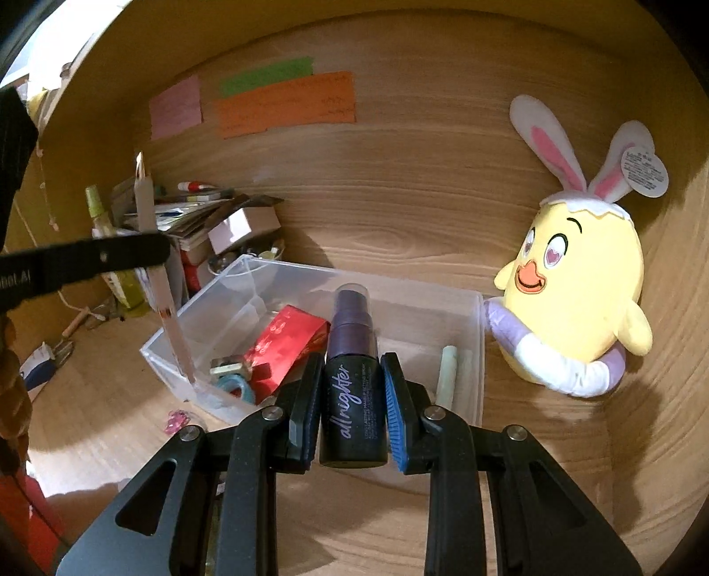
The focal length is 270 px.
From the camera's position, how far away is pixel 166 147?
1.168 ft

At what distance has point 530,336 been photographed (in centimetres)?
16.9

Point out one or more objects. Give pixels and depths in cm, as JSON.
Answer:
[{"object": "tape roll", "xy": [236, 383], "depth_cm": 22.5}, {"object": "red packet", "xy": [287, 346], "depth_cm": 25.8}, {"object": "yellow chick plush", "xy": [576, 287], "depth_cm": 15.0}]

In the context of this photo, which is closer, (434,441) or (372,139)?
(434,441)

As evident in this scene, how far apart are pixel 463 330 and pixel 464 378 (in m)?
0.050

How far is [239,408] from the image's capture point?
15.1 centimetres

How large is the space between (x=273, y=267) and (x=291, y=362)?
0.350 feet

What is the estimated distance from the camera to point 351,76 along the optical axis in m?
0.233

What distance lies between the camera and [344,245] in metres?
0.367

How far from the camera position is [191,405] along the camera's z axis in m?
0.227

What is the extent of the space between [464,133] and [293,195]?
0.229 meters

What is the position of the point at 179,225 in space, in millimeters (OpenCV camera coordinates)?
(-213, -87, 288)

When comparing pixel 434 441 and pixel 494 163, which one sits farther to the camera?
pixel 494 163

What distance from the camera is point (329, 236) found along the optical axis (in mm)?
367

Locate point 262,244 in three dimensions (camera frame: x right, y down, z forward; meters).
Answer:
(-0.118, -0.068, 0.356)

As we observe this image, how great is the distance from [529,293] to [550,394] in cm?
11.6

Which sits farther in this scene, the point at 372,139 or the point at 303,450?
the point at 372,139

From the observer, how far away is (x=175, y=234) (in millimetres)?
298
